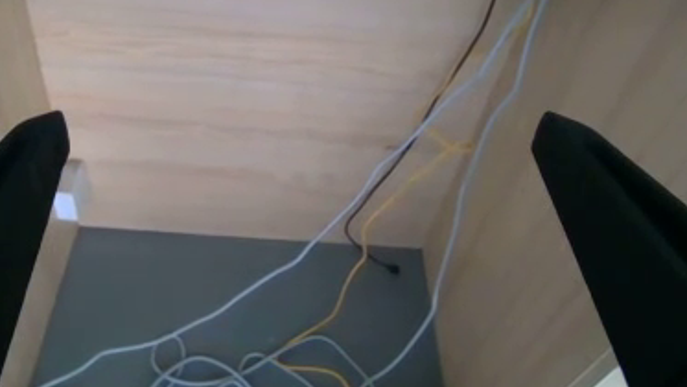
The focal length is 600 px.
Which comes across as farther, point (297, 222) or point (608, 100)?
point (297, 222)

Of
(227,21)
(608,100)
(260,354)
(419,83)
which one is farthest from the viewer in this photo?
(260,354)

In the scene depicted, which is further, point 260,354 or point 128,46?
point 260,354

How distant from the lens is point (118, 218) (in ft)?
4.128

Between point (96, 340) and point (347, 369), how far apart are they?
0.470 meters

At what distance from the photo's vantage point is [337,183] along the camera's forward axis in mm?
1210

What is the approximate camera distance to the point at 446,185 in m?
1.229

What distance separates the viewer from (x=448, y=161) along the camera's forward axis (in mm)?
1176

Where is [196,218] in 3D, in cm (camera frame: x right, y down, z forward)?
(-30.4, 5.5, 127.2)

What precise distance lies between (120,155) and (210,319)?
0.359m

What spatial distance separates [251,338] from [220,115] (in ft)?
1.416

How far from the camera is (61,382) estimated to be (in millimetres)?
1082

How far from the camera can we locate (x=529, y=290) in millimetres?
915

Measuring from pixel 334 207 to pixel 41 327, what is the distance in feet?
1.964

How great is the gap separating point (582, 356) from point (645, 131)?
0.277m

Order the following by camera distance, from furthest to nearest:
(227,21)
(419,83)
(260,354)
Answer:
(260,354) → (419,83) → (227,21)

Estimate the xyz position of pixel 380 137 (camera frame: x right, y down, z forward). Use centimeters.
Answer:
(6.4, -9.8, 111.9)

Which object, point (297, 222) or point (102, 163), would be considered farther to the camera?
point (297, 222)

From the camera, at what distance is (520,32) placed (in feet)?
3.093

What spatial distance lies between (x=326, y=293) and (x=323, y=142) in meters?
0.327

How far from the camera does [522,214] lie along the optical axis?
37.26 inches

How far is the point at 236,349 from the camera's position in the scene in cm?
117.2

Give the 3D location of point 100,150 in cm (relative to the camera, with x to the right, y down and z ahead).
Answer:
(-44.6, -7.7, 110.1)
